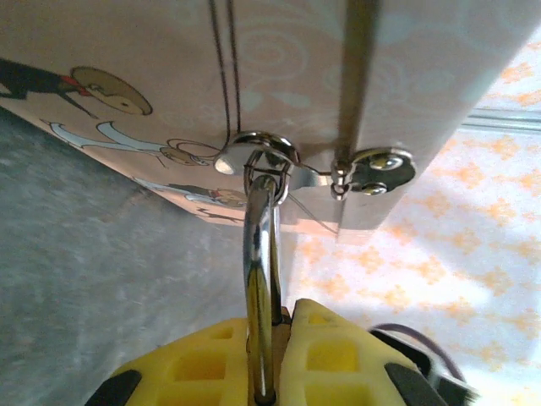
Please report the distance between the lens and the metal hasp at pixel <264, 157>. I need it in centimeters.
6.6 cm

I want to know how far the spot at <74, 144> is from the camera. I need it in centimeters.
8.2 cm

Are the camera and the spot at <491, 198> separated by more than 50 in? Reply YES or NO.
NO

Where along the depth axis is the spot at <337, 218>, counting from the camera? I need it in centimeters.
11.1 cm

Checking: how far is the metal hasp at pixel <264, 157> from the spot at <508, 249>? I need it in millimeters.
787 mm

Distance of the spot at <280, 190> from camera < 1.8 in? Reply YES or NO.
NO

